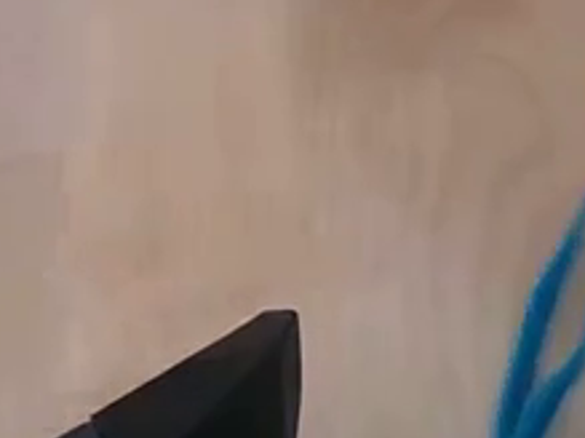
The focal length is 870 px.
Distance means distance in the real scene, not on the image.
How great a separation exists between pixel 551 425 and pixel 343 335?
0.128 ft

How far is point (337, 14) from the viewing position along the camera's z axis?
0.18m

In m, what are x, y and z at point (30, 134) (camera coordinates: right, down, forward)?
(-0.052, -0.017, 0.185)

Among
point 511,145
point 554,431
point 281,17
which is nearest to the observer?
point 554,431

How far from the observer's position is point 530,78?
163mm

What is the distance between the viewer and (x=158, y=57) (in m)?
0.18

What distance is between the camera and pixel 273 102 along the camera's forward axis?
0.573ft

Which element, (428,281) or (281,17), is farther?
(281,17)

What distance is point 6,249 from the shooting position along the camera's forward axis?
175mm

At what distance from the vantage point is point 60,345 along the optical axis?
0.541 ft

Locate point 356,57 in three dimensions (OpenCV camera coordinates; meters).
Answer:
(0.013, -0.033, 0.174)

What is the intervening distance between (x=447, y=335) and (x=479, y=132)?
40 mm

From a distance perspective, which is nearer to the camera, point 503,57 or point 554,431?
point 554,431

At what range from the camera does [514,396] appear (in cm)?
14.0

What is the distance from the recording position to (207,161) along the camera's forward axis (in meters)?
0.17

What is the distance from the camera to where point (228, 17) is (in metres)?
0.18

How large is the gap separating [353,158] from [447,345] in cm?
4.1

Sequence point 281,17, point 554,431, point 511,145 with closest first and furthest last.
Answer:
point 554,431
point 511,145
point 281,17

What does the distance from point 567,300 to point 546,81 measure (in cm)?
4.5

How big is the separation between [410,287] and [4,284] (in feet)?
0.25

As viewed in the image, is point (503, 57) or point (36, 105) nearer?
point (503, 57)

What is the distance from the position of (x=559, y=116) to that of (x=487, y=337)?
4.5 cm

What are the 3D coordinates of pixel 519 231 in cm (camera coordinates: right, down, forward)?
(4.1, 0.2, 15.2)
